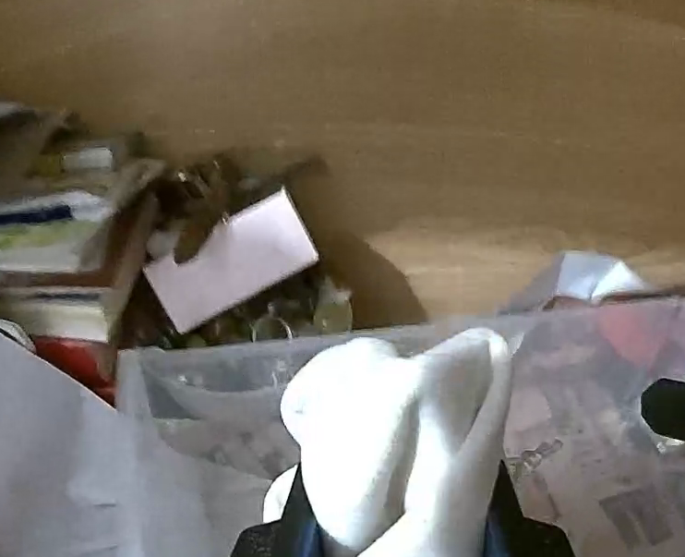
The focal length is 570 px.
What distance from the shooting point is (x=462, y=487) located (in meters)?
0.098

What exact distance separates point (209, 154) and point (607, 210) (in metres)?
0.239

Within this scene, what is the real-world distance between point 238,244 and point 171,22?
0.118 metres

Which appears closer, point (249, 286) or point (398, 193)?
point (249, 286)

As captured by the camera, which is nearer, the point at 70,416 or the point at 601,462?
the point at 70,416

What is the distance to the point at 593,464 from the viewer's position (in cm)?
24.4

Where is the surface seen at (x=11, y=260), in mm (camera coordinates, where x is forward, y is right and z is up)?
(173, -115, 9)

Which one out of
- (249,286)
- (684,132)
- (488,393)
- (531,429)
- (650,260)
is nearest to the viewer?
(488,393)

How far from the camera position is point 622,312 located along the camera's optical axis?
0.787 ft

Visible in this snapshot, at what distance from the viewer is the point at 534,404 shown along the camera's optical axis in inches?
10.86

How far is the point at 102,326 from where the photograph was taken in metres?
0.209

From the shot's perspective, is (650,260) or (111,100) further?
(650,260)

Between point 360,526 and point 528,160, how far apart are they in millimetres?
258

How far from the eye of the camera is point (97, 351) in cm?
21.4

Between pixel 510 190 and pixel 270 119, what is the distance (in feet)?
0.462

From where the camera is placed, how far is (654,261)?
0.351m

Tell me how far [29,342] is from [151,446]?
0.073 metres

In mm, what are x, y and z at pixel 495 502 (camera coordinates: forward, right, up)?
(101, 29, -43)

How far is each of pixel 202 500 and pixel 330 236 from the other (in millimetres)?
162

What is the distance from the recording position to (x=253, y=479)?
0.750ft

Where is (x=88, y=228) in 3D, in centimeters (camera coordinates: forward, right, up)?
(18.8, -9.1, 1.9)

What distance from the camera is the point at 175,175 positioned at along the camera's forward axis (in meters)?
0.279

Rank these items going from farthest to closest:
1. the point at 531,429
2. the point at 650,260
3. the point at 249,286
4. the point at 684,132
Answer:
the point at 650,260
the point at 684,132
the point at 531,429
the point at 249,286
